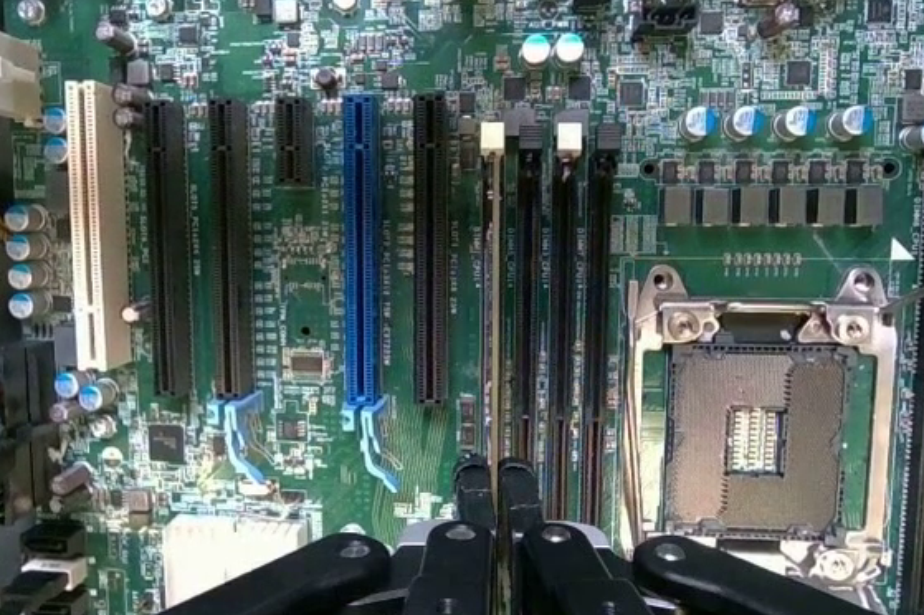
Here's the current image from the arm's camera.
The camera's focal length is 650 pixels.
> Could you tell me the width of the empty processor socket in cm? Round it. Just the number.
5
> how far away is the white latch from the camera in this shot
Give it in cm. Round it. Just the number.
17
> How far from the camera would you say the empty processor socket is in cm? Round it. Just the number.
19
